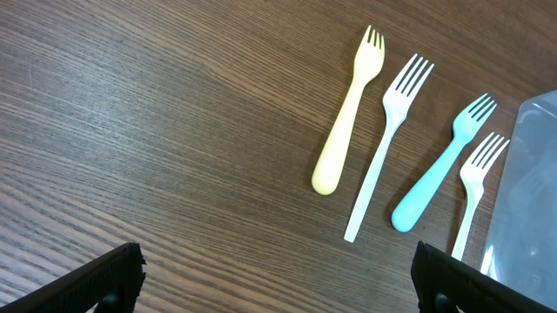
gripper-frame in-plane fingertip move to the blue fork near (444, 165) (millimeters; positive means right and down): +149, +46
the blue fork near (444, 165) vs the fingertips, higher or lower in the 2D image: higher
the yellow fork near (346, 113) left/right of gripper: right
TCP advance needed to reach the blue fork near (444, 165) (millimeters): 154
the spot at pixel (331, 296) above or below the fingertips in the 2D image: below
